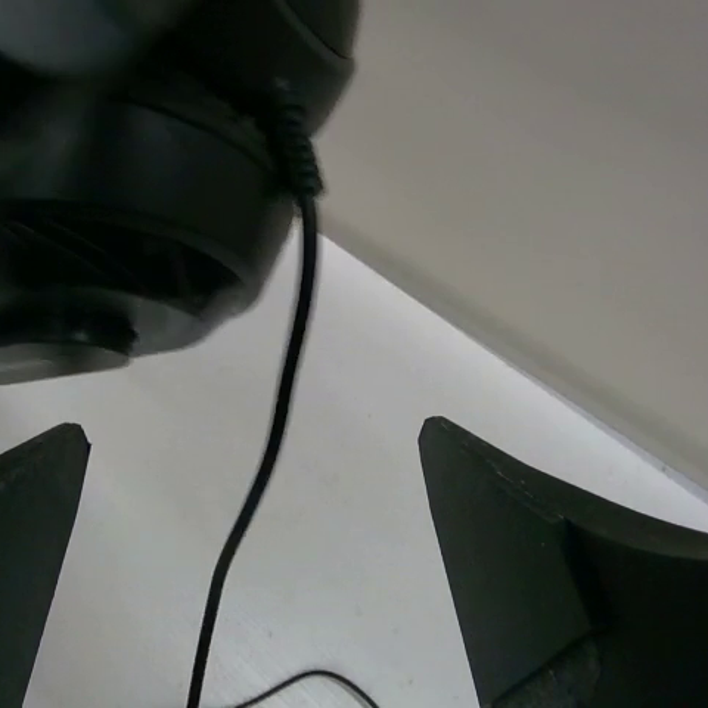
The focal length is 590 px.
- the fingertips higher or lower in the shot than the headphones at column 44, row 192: lower
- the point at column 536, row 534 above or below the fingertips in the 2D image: below
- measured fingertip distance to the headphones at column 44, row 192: 8.5 cm
